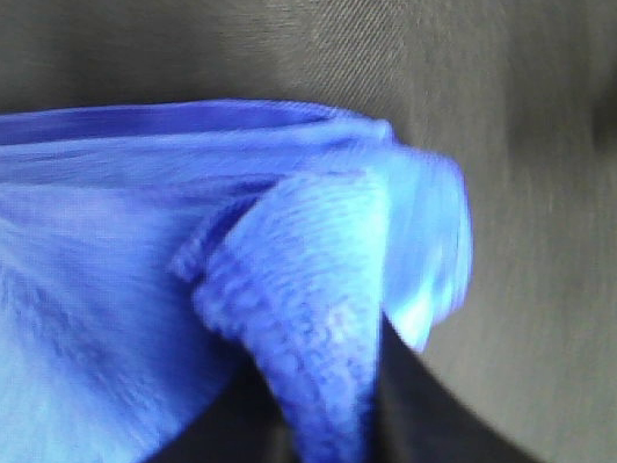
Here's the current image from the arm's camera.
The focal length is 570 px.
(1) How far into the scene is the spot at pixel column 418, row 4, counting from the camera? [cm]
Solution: Depth: 22.0 centimetres.
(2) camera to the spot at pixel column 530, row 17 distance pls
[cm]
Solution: Around 24.5 centimetres.
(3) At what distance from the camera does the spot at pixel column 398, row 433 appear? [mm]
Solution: I'd estimate 77 millimetres.
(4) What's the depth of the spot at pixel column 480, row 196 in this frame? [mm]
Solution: Maybe 243 millimetres.
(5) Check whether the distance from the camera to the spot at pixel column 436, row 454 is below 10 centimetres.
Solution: Yep
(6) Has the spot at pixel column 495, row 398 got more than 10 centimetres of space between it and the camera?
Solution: Yep
